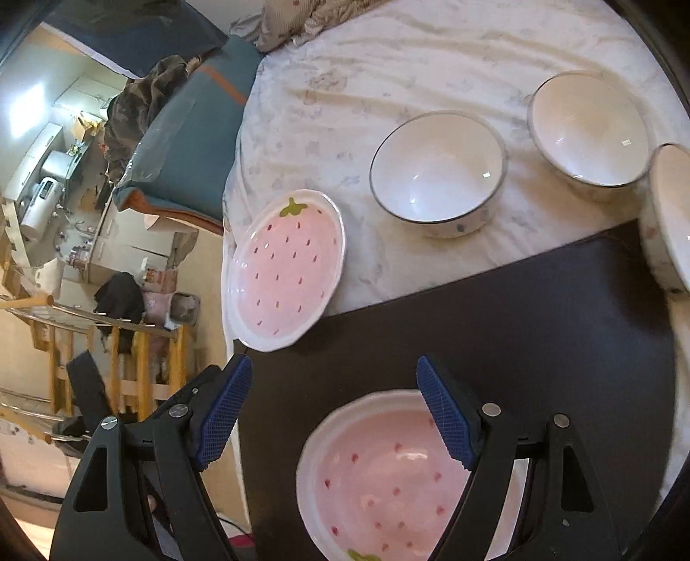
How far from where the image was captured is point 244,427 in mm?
311

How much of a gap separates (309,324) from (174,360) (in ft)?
4.703

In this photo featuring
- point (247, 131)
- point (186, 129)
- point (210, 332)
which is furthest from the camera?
point (210, 332)

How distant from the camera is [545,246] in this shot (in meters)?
0.155

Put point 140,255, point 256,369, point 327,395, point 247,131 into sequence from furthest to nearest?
point 140,255 > point 247,131 > point 256,369 > point 327,395

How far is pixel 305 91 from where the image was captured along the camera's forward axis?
0.409 metres

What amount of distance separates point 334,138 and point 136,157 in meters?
0.353

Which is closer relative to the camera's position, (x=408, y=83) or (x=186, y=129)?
(x=408, y=83)

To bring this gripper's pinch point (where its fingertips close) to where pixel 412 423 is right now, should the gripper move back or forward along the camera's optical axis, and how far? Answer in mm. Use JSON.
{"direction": "forward", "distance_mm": 34}

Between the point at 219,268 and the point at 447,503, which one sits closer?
the point at 447,503

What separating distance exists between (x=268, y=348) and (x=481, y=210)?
0.235m

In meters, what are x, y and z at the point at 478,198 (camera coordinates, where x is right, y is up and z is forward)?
(0.126, 0.078, 0.198)

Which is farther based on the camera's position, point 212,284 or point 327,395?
point 212,284

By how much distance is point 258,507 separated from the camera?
263 mm

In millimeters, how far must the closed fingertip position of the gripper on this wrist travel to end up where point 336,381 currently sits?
126

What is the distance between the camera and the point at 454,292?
0.197 m

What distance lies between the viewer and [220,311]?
1355mm

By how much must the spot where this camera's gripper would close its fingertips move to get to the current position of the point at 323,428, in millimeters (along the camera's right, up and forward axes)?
(-10, -74, 58)

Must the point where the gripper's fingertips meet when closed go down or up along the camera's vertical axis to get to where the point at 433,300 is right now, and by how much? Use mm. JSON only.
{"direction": "up", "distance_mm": 26}

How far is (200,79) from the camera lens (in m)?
0.459

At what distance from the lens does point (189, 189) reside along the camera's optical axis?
408 mm

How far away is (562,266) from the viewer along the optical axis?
143 millimetres

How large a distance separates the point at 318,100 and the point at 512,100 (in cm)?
31.0

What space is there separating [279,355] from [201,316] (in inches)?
56.96

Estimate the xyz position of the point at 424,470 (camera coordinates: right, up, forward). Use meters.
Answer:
(0.066, -0.134, 0.153)

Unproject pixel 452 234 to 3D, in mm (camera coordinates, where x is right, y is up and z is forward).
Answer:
(92, 41, 189)

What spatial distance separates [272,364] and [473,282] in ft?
0.775
